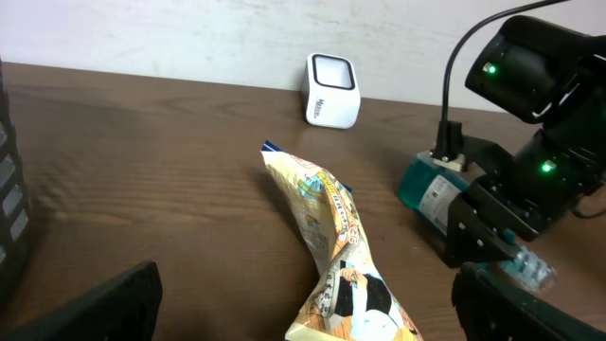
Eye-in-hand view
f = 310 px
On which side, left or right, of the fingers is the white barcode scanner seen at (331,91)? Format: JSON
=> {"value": "right"}
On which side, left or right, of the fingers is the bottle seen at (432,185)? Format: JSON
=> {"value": "right"}
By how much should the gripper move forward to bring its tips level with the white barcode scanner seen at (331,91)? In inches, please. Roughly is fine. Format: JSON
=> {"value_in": 17}
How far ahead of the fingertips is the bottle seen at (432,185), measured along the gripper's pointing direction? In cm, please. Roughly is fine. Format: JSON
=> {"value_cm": 23}
